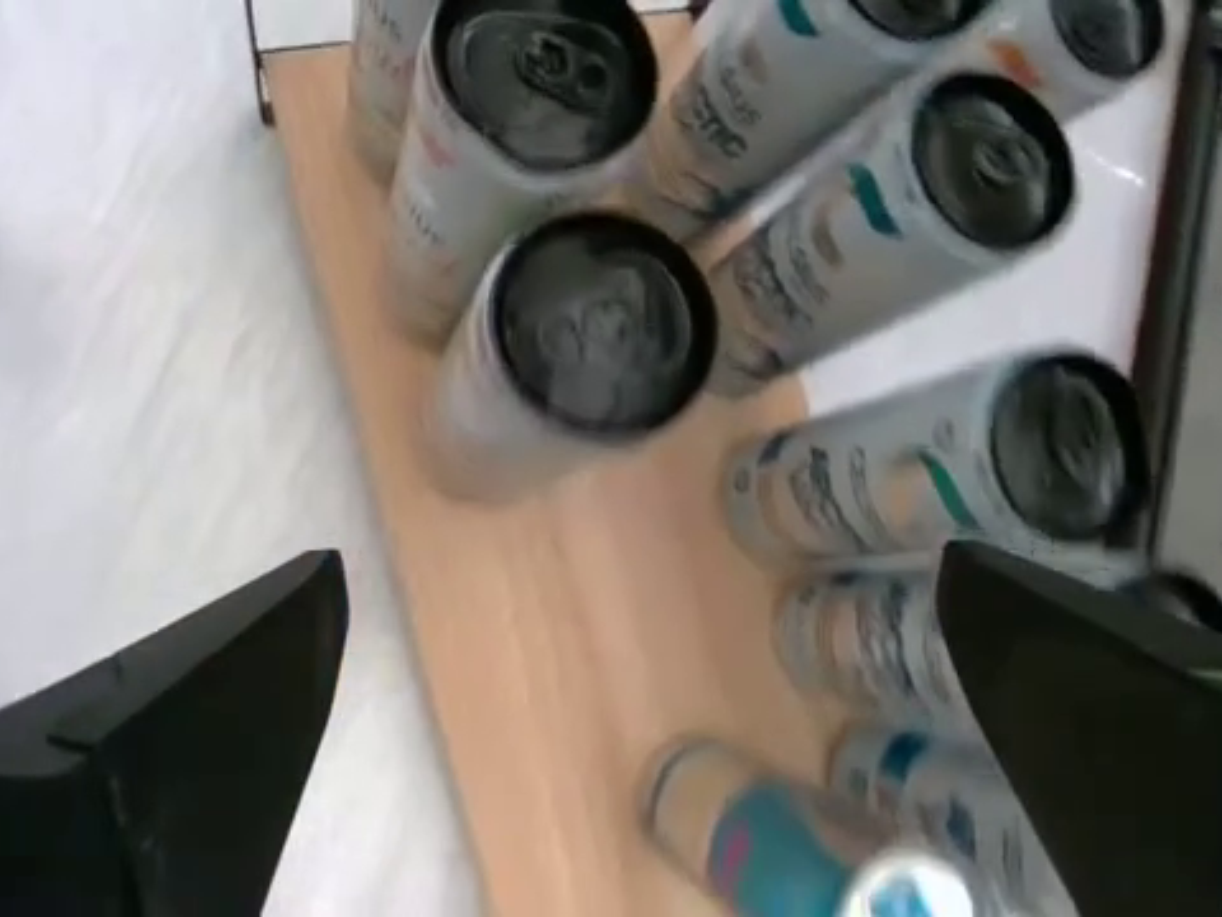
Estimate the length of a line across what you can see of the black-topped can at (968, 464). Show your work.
Real size ≈ 14.7 cm
Opposite edges: (729, 504), (1143, 435)
Apparent size = √((1143 − 729)² + (504 − 435)²) = 420 px
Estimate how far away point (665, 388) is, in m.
0.188
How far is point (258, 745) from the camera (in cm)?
8.2
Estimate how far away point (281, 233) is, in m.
0.367
